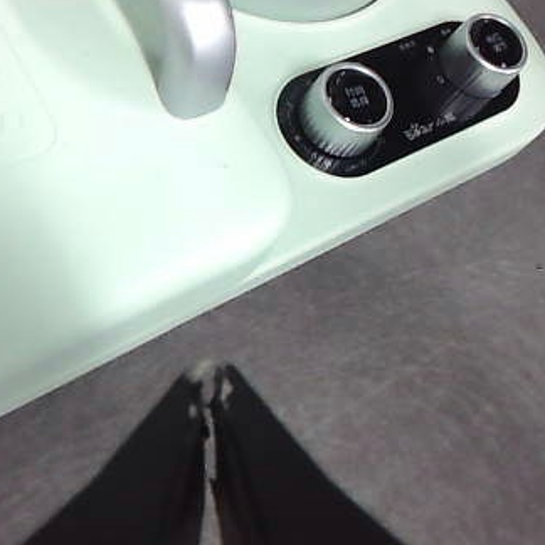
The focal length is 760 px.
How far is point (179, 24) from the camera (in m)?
0.23
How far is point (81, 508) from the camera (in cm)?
8.1
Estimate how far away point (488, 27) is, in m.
0.34
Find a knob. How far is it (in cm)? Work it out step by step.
Pixel: (349, 106)
Endpoints: (317, 145), (375, 72)
Size in pixels = sqrt((375 - 317)^2 + (145 - 72)^2) = 93 px
Real size: about 3.8 cm
Depth = focal length * real size / size in pixels = 760 * 3.8 / 93 = 31.1 cm
